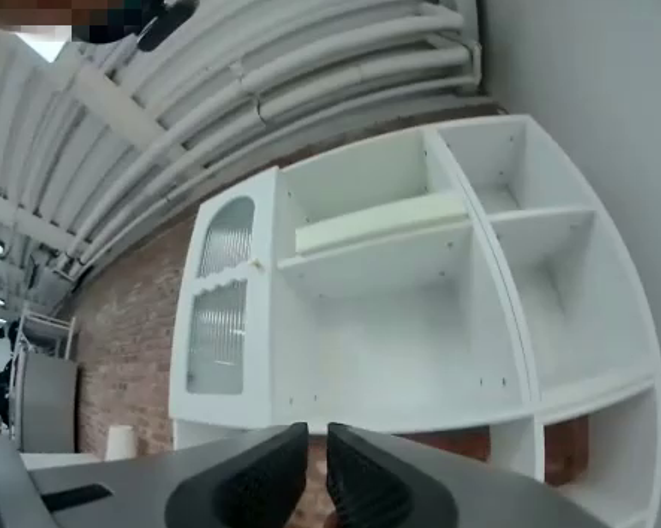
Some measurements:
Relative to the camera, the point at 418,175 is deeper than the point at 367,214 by 8 in.
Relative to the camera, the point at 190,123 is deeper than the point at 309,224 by 10 in.
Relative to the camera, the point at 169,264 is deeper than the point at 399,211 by 32 in.
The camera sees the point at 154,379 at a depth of 34 in.
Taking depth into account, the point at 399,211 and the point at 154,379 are 51 in apart.
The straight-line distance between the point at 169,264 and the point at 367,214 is 52 in.
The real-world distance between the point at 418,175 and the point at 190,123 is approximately 44 in.
